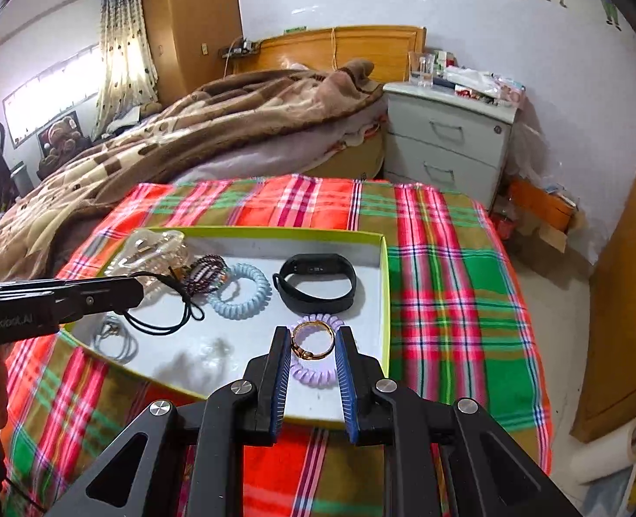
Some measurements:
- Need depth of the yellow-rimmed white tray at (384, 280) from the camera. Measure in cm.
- Around 19.4 cm
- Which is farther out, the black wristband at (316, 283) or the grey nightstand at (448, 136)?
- The grey nightstand
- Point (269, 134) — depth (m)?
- Around 0.569 m
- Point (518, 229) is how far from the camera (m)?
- Around 0.807 m
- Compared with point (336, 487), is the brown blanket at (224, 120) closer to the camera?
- No
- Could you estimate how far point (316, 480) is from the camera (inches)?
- Around 4.7 in
